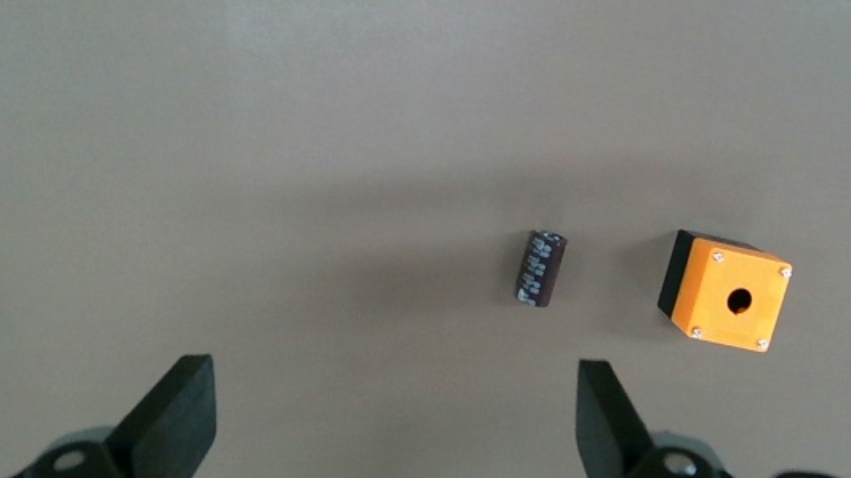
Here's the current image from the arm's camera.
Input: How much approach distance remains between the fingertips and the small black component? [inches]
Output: The small black component: 13.9 in.
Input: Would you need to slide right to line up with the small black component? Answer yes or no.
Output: yes
